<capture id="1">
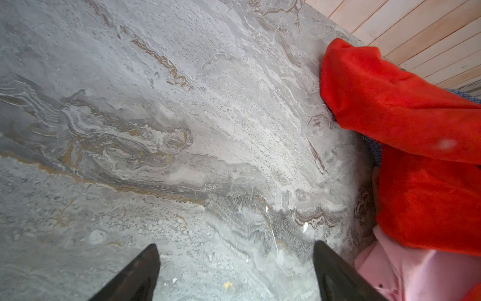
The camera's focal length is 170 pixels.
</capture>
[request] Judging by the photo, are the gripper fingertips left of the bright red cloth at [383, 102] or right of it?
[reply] left
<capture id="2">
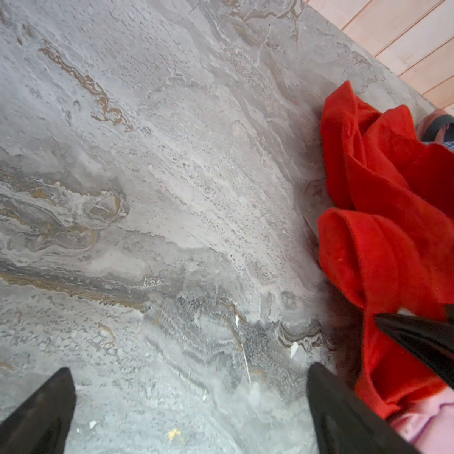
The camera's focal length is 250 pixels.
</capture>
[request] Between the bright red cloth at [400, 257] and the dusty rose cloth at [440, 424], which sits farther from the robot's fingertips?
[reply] the dusty rose cloth
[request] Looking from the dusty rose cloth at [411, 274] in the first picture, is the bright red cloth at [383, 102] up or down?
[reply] up
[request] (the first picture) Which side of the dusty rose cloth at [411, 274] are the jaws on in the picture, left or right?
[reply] left
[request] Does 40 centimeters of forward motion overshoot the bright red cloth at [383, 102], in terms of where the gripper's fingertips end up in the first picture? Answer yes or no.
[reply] yes
